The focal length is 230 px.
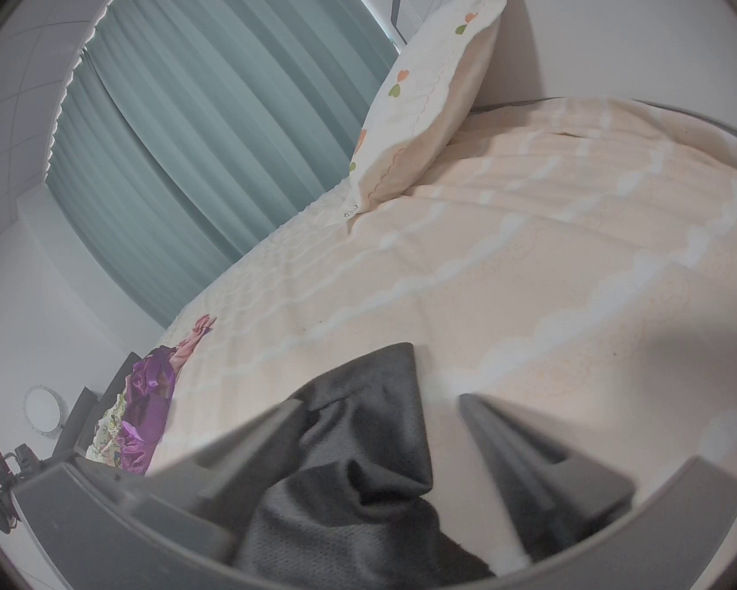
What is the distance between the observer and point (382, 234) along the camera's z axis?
23.1 centimetres

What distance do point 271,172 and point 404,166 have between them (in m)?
1.22

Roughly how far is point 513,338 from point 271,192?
1.47 m

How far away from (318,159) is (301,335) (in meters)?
1.26

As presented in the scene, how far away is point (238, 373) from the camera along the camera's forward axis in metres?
0.21

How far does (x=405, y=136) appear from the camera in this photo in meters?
0.24

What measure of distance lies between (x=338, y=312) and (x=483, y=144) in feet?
1.02

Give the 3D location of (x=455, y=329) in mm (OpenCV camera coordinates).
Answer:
(44, 18, 111)

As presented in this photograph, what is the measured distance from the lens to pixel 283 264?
1.309 ft

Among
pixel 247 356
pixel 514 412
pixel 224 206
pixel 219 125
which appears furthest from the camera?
pixel 224 206

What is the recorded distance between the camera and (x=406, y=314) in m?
0.14

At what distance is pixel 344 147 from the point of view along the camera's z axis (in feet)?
3.64

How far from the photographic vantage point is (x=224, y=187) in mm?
1199

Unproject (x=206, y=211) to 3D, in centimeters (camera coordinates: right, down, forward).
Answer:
(-110.6, -55.2, 128.5)

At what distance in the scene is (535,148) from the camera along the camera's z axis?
0.613 ft

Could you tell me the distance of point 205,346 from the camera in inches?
14.08

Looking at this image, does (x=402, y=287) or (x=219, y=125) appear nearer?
(x=402, y=287)

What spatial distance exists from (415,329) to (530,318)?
2.37 inches

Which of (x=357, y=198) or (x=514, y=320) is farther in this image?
(x=357, y=198)

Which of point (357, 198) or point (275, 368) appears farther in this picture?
point (357, 198)

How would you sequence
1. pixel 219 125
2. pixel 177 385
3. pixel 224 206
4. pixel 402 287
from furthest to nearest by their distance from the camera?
pixel 224 206 → pixel 219 125 → pixel 177 385 → pixel 402 287

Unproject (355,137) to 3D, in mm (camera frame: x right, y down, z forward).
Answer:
(-74, -854, 1080)
